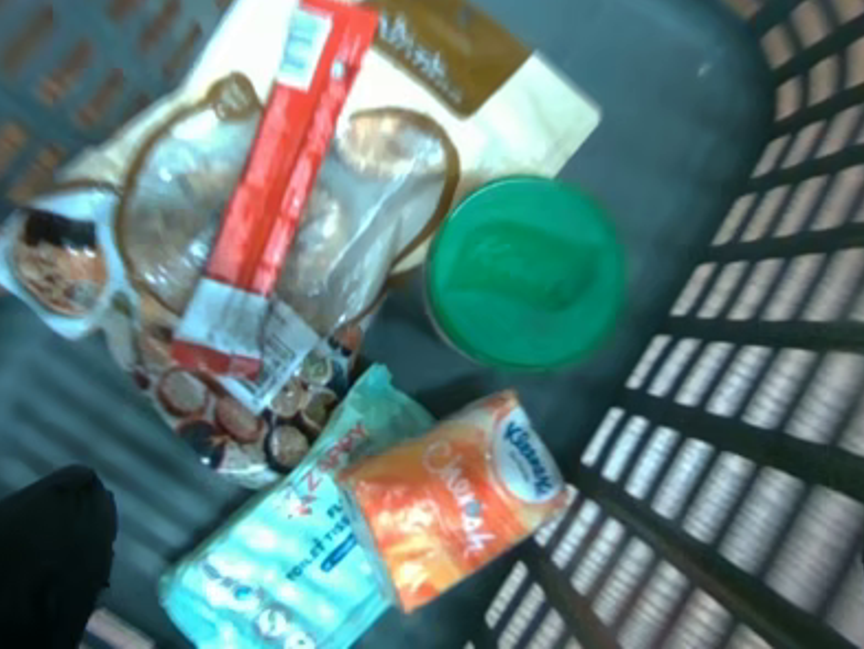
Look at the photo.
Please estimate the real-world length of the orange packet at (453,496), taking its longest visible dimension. around 7.5 cm
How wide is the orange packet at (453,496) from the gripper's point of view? around 5.0 cm
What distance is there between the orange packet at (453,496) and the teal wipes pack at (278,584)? around 8.2 cm
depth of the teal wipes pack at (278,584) around 27.5 cm
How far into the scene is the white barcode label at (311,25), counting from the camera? around 28.5 cm
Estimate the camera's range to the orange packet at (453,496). around 25.6 cm
